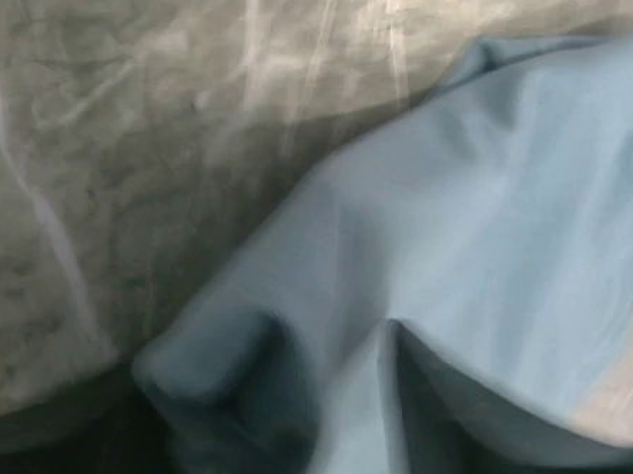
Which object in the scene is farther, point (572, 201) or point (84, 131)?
point (572, 201)

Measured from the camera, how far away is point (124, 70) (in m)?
0.116

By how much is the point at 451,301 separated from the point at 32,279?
0.132 m

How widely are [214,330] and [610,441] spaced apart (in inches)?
21.27

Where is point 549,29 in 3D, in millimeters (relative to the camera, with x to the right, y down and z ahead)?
(89, -79, 214)

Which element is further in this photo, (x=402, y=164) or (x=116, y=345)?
(x=402, y=164)

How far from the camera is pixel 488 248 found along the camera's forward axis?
197mm

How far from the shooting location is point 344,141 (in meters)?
0.164

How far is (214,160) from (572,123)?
0.433 feet

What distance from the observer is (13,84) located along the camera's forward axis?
10.4cm

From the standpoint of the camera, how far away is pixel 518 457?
0.195 feet

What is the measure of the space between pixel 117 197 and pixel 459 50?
12.1 centimetres

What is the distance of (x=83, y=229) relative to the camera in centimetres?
12.1

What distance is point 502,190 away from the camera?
18.3 cm

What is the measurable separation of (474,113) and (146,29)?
0.101 metres

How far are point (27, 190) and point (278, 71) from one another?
0.065 metres

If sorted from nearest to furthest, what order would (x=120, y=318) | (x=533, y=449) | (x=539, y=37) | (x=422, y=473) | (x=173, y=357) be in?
1. (x=533, y=449)
2. (x=422, y=473)
3. (x=173, y=357)
4. (x=120, y=318)
5. (x=539, y=37)

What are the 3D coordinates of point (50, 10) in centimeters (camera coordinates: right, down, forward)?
(-4.9, -4.2, 10.4)

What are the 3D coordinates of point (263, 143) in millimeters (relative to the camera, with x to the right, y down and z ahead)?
(-14, -24, 145)

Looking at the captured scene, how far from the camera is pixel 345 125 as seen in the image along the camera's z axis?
162 mm

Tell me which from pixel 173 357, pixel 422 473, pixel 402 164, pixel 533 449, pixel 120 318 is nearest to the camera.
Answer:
pixel 533 449

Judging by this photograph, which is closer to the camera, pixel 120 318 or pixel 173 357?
pixel 173 357

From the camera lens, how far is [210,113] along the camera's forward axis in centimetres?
13.2
